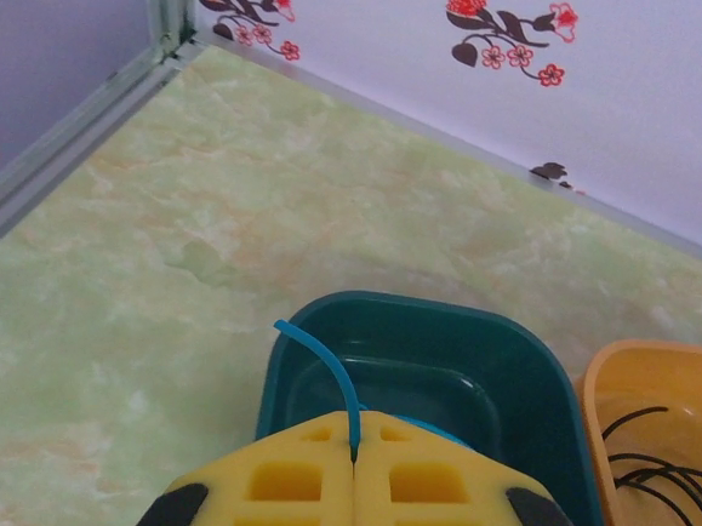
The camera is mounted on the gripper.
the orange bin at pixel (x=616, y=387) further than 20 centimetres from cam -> yes
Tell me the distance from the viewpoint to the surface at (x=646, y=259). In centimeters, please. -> 42.0
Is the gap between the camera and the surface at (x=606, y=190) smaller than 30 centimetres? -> no
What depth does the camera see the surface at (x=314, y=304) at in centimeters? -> 24.7
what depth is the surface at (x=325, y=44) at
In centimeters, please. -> 44.9
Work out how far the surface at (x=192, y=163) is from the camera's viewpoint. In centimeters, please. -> 36.2
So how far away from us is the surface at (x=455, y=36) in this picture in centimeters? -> 40.4
